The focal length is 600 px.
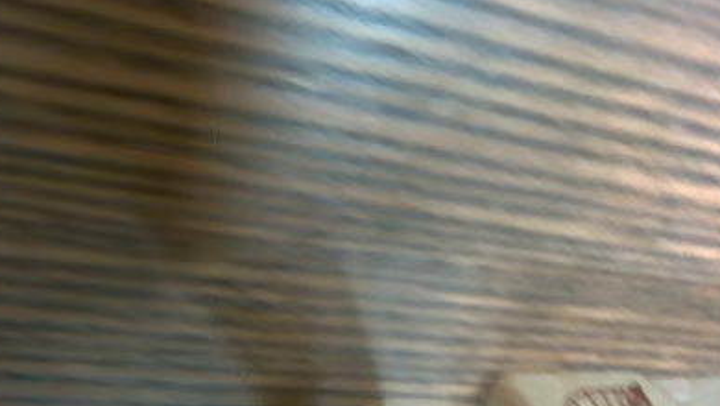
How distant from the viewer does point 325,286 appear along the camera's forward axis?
0.085m

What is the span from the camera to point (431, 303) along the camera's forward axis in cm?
9.1

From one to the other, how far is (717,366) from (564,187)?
55mm

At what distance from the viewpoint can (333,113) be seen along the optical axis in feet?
0.254

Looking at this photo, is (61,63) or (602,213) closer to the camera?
(61,63)

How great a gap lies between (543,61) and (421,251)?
31 mm

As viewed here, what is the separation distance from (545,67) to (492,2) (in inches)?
0.48

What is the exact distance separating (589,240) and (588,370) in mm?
25

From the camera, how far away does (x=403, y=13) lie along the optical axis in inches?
2.99

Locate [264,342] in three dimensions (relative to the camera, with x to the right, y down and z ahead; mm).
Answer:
(-14, 20, 85)

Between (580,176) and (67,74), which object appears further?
(580,176)

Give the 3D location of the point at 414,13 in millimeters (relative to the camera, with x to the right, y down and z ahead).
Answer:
(7, -23, 76)

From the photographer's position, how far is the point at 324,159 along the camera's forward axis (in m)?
0.079

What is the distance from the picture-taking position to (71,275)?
0.244 feet

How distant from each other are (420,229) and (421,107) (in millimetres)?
17

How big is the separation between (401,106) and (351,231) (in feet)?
0.060

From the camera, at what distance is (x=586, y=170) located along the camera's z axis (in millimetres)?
91

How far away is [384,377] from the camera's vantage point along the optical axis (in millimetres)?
93

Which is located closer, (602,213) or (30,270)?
(30,270)

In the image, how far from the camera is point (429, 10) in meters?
0.077

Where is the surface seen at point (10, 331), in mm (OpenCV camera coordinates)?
(-45, 17, 74)
